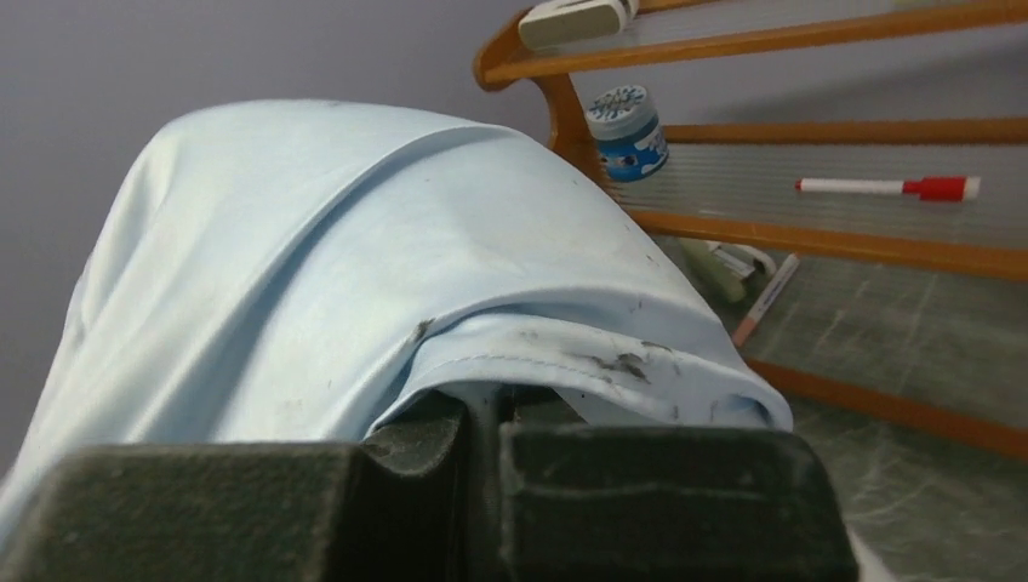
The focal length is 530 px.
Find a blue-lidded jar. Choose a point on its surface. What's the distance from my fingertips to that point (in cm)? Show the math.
Where the fingertips would meet: pixel (503, 354), depth: about 14.9 cm
Blue-lidded jar: pixel (622, 120), depth: about 47.4 cm
Forward = object depth - fingertip depth = 47.4 - 14.9 = 32.5 cm
Right of the fingertips: about 9.5 cm
Down from the fingertips: about -17.0 cm
Distance = sqrt(forward^2 + right^2 + down^2) = sqrt(32.5^2 + 9.5^2 + (-17.0)^2) = 37.9 cm
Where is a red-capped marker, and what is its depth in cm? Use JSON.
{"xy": [947, 188], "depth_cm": 35.0}
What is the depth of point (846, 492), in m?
0.401
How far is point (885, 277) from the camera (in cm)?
50.4
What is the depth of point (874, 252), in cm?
34.9
